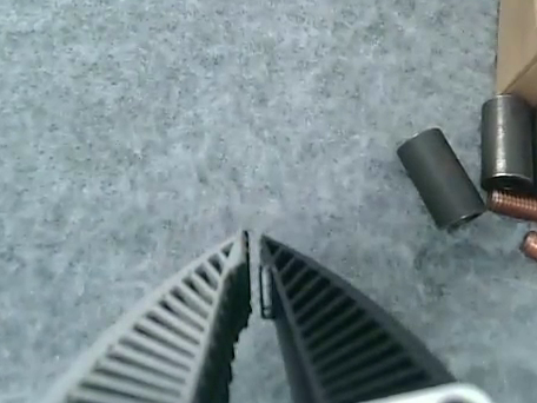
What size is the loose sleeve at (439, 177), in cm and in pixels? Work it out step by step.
Physical span ≈ 3.2 cm
Endpoints: (416, 136), (464, 222)
Span in the image = √((464 − 416)² + (222 − 136)²) = 98 px
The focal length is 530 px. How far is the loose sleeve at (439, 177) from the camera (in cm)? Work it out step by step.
Depth = focal length × physical span ÷ span in the image = 530 × 3.2 ÷ 98 = 17.3 cm
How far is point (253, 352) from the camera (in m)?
0.16
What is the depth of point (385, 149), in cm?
19.4
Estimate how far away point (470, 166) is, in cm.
19.9
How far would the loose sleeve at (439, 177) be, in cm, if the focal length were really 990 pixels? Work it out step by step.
Depth = focal length × physical span ÷ span in the image = 990 × 3.2 ÷ 98 = 32.3 cm
